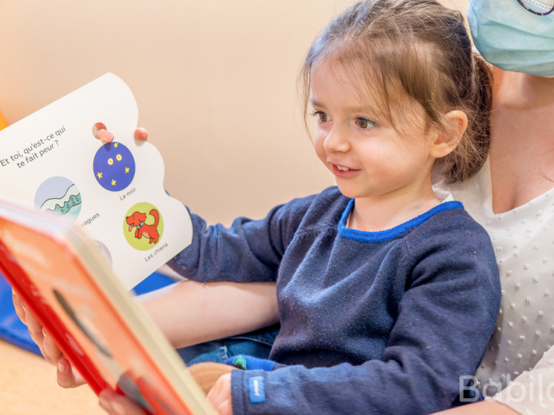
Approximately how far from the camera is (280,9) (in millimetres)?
1374

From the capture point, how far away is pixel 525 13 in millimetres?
757

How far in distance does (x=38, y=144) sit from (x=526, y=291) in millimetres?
685

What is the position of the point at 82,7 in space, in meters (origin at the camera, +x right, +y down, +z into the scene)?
(-0.56, -0.58, 1.71)

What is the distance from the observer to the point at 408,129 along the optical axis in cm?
80

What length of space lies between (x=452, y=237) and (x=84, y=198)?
0.52 meters

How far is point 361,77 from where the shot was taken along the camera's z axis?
0.79 meters

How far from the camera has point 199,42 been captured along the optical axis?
152cm

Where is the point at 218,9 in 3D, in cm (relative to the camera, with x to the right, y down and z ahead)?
(-15, -49, 147)

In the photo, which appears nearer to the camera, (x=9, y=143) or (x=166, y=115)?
(x=9, y=143)

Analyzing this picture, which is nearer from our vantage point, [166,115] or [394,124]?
[394,124]

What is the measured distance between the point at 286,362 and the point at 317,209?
0.82ft

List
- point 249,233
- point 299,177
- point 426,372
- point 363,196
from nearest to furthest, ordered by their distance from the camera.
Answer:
point 426,372
point 363,196
point 249,233
point 299,177

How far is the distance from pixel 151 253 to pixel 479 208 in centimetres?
51

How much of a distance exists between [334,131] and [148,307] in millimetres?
460

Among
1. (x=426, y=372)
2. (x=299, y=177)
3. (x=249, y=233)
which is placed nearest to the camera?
(x=426, y=372)

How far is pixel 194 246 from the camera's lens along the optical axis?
1.02 m

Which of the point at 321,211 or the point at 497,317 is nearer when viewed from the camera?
the point at 497,317

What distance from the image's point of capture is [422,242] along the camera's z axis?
78 cm

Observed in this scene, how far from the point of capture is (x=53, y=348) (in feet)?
2.71

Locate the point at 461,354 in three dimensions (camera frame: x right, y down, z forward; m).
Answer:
(0.22, 0.17, 0.71)

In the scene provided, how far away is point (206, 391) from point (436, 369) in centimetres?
33

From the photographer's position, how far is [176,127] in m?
1.60
